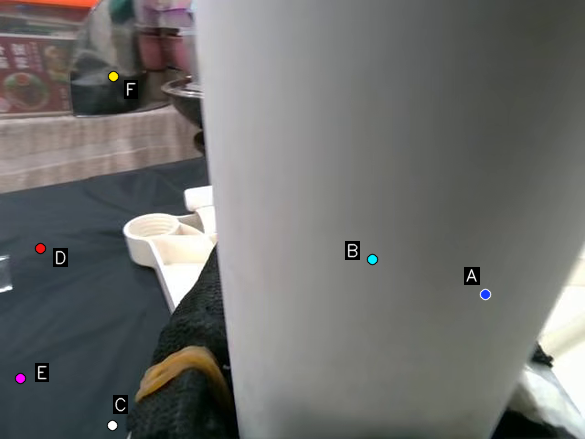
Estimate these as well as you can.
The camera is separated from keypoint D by 410 millimetres.
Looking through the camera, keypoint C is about 236 millimetres away.
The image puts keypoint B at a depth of 43 millimetres.
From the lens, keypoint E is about 264 millimetres away.
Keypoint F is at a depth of 1023 millimetres.
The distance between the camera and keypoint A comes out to 43 millimetres.
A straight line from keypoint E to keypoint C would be 85 millimetres long.
